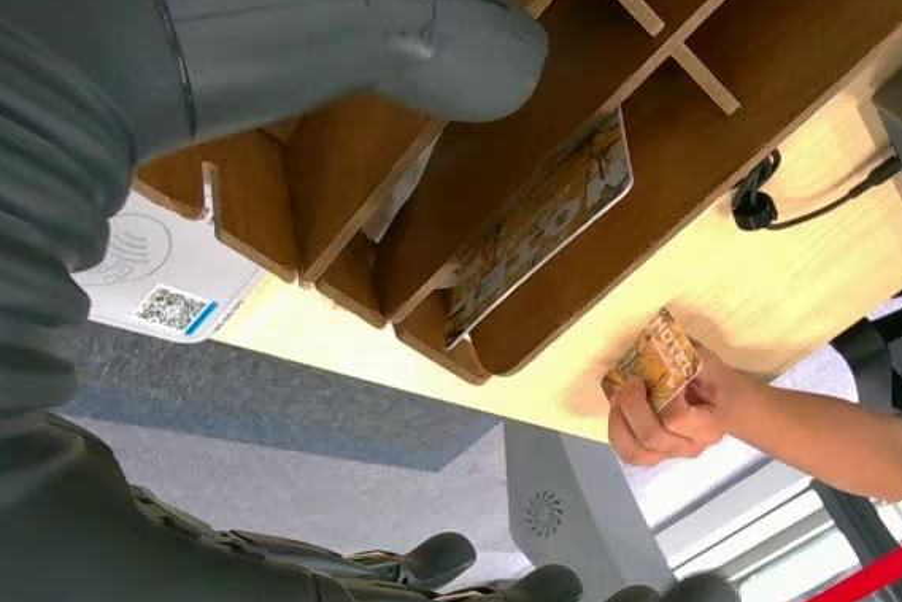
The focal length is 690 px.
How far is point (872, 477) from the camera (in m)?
0.576
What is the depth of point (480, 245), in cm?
16.1
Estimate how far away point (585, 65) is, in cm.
15.1
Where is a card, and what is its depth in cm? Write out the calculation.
Location: (659, 358)
Edges: (630, 347), (680, 391)
Size in pixels = √((680 - 630)² + (391 - 347)²) = 67 px
Real size ≈ 4.6 cm
Distance from the camera = focal length × real size / size in pixels = 690 × 4.6 / 67 = 47.4 cm
